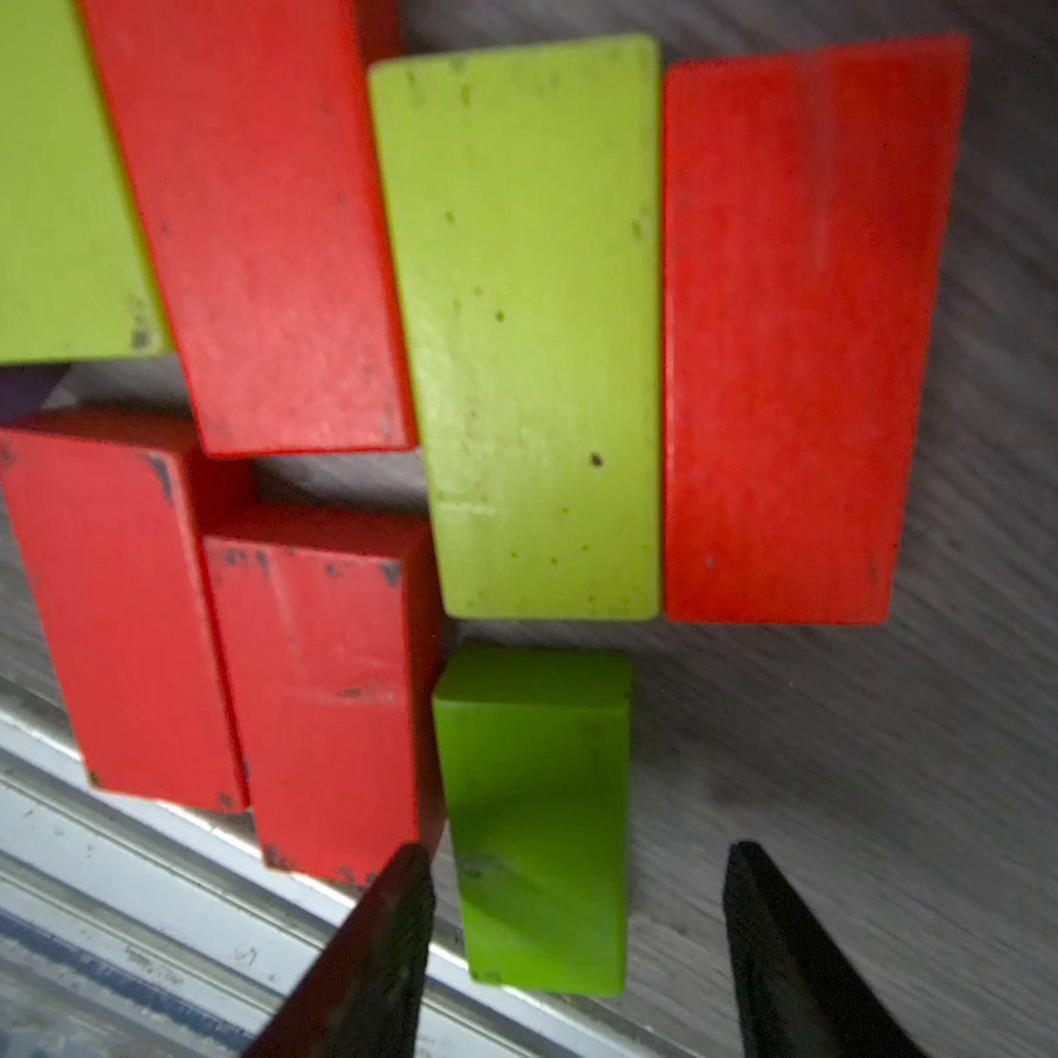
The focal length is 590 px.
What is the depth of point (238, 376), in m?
0.07
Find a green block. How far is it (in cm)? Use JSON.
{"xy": [530, 761], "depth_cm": 9.0}
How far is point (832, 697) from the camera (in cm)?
9.3
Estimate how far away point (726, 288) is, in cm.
6.3
